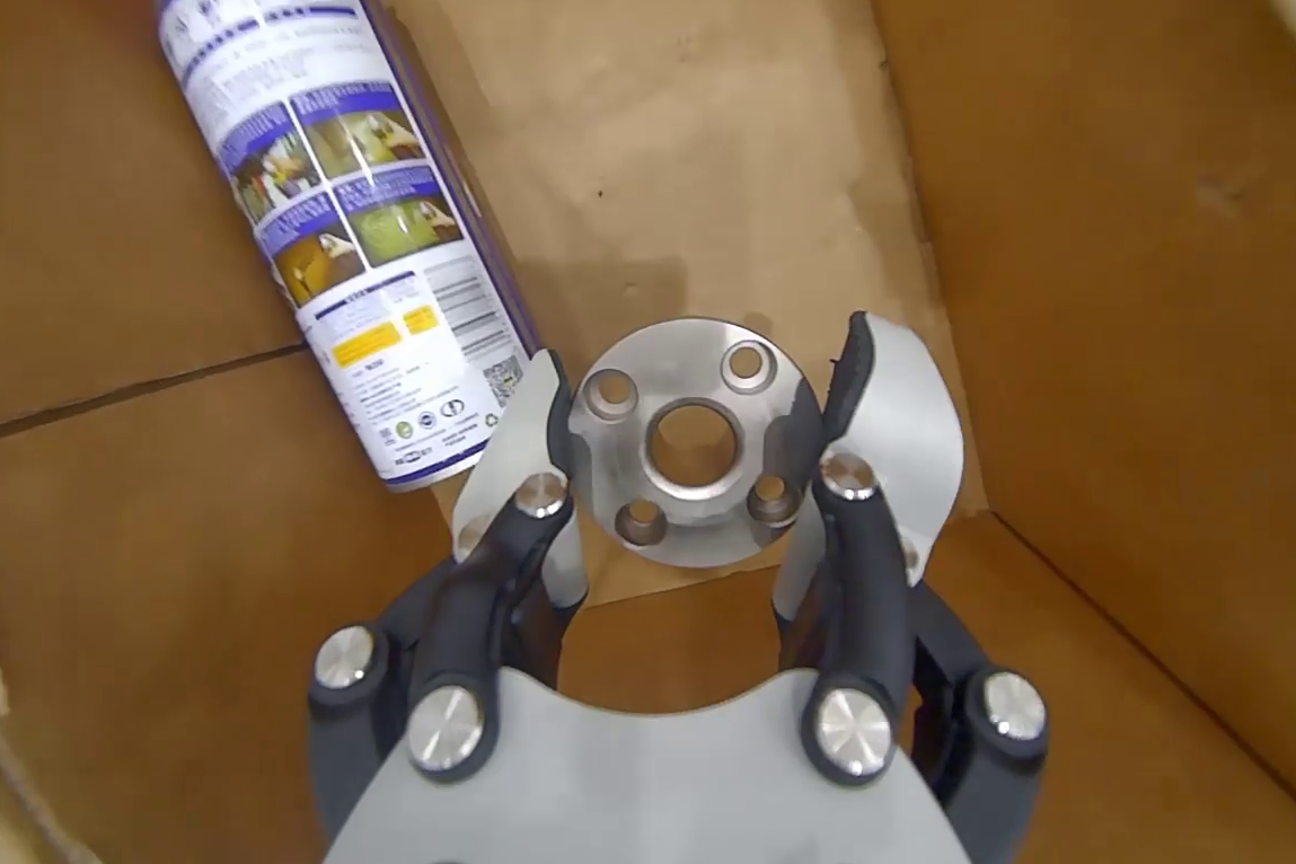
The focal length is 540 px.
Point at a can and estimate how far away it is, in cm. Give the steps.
Pixel: (333, 166)
Opposite edges: (244, 214), (436, 117)
Size in pixels = sqrt((436 - 244)^2 + (214 - 117)^2) = 215 px
Actual size ≈ 6.0 cm
Depth = focal length * actual size / size in pixels = 540 * 6.0 / 215 = 15.1 cm
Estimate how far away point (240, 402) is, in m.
0.150
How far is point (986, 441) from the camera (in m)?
0.197
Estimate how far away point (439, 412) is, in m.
0.152
